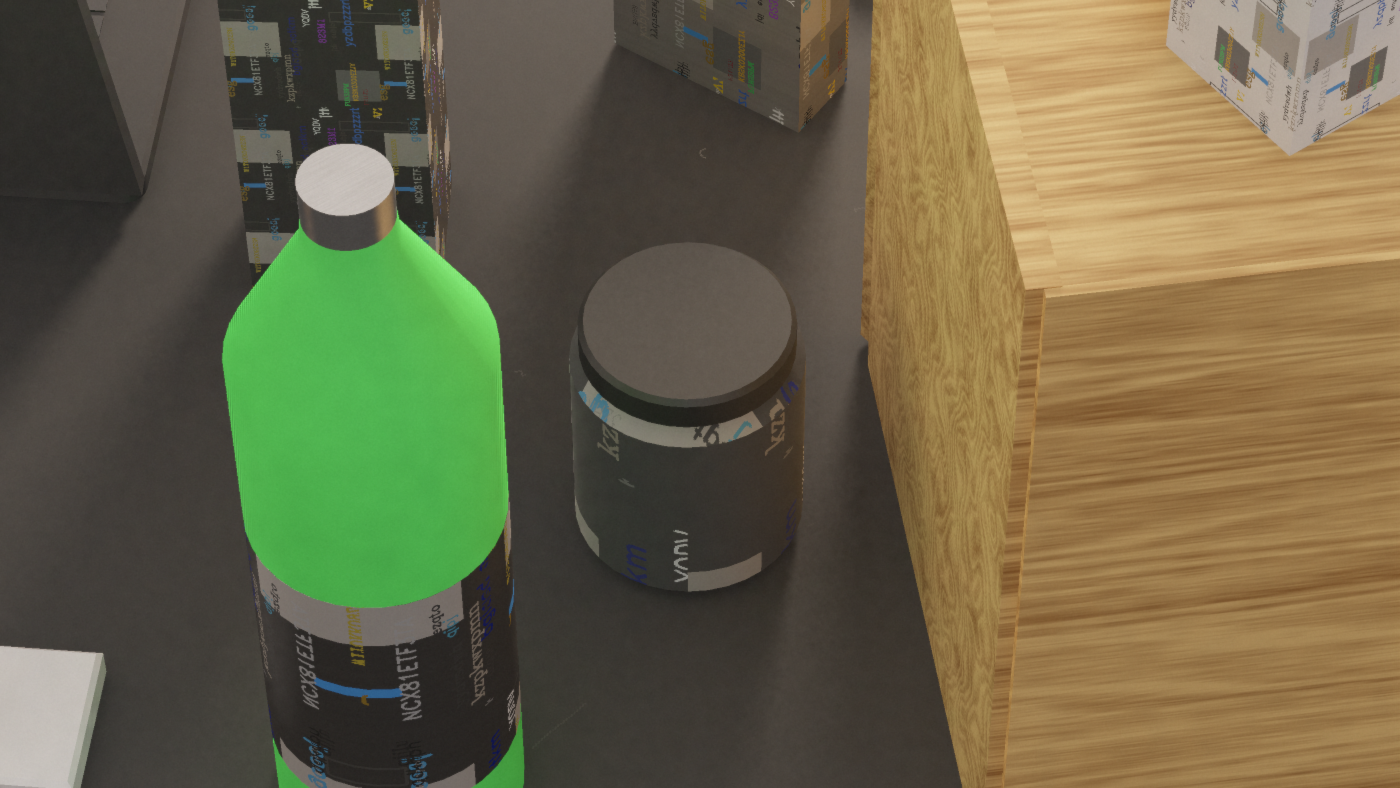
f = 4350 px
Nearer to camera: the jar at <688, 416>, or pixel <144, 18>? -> The jar at <688, 416>
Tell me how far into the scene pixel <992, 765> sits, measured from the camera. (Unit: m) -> 1.49 metres
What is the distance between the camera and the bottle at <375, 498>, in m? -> 1.37 metres
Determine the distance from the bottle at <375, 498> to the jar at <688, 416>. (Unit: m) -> 0.19 metres
